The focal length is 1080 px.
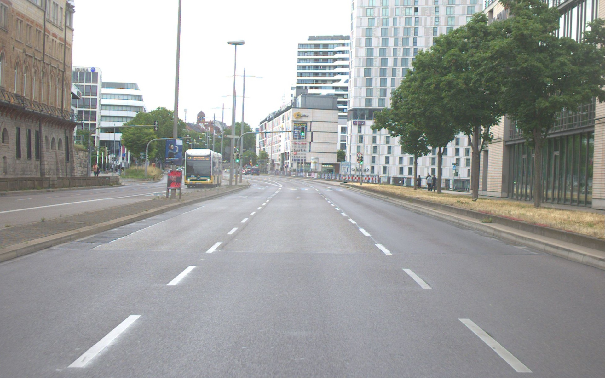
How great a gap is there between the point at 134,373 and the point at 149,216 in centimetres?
2530

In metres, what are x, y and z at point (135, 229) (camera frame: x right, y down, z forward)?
(-4.17, 1.10, 27.28)

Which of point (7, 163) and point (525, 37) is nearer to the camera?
point (525, 37)

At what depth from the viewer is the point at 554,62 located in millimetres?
41448

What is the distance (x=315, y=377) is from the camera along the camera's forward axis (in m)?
8.05

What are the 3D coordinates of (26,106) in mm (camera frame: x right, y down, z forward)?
(-19183, -5488, 75518)

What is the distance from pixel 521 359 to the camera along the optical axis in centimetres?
889

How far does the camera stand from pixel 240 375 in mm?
8116

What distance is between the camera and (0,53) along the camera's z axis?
71583 mm

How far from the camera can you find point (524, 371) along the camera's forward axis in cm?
841

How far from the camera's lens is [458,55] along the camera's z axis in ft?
182

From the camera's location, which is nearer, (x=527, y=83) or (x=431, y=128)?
(x=527, y=83)

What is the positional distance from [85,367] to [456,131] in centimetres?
6527

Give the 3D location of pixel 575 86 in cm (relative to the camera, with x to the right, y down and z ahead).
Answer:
(1058, -378, 4152)

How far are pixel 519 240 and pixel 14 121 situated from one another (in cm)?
5503

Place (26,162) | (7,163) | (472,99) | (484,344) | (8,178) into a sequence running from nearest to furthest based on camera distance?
(484,344), (472,99), (8,178), (7,163), (26,162)

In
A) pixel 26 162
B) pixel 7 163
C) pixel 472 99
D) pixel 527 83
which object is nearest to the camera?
pixel 527 83

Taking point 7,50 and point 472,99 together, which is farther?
point 7,50

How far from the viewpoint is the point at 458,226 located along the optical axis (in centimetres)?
3138

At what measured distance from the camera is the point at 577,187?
60849 millimetres

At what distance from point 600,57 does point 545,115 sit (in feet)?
9.86

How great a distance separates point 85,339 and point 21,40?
236 ft

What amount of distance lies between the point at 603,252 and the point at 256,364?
12045 mm
